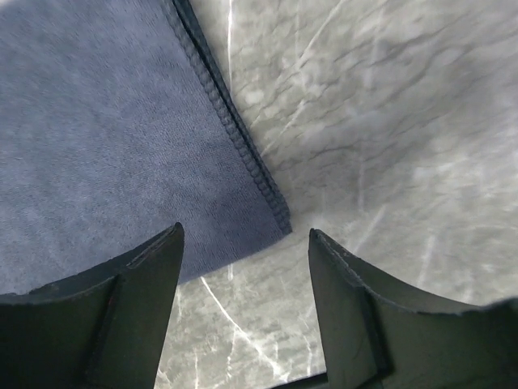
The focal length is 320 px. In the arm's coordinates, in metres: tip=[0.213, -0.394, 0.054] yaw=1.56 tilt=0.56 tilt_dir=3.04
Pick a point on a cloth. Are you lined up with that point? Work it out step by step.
Cloth: at (125, 143)
Going straight down, the gripper lands at: (244, 205)
Gap right in the picture ≈ -0.064 m
Gap up in the picture ≈ 0.036 m
Picture right, in the arm's axes = (cos(yaw), sin(yaw)) = (cos(1.56), sin(1.56)) = (0.011, 1.000)
Picture up, in the arm's axes = (-sin(yaw), cos(yaw)) = (-1.000, 0.011)
Move = gap right × picture right + gap up × picture up = -0.064 × (0.011, 1.000) + 0.036 × (-1.000, 0.011) = (-0.037, -0.064) m
New position = tip + move = (0.213, -0.394) + (-0.037, -0.064) = (0.176, -0.458) m
Distance to move = √((-0.037)² + (-0.064)²) = 0.074 m
Lined up (within 0.02 m)? 0.074 ≥ 0.02, so no
